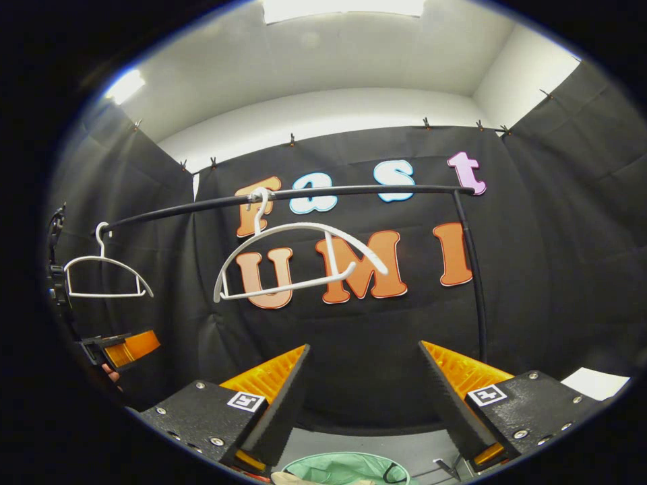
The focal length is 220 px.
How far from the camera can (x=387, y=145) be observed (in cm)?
127.9

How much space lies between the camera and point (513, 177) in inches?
43.37

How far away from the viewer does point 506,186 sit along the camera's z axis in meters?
1.08

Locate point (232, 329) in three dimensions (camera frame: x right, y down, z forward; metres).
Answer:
(-0.478, 0.482, 0.933)

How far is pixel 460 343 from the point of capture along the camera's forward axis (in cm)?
70.6

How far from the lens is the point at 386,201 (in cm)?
107.0

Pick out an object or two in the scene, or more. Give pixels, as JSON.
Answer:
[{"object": "green-lined laundry hamper", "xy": [337, 466]}]

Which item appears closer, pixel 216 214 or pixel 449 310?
pixel 449 310

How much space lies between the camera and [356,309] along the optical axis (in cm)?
85.4

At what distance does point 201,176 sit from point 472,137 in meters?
2.18

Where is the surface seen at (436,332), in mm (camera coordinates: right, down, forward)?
(466, 440, 751)

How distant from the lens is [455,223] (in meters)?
0.97

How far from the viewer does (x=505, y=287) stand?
2.773 ft

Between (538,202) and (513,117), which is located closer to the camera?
(538,202)

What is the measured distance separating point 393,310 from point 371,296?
0.392 feet

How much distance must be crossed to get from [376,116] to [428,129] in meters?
0.56

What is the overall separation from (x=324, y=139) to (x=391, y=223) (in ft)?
2.84

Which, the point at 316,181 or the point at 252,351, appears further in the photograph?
the point at 316,181
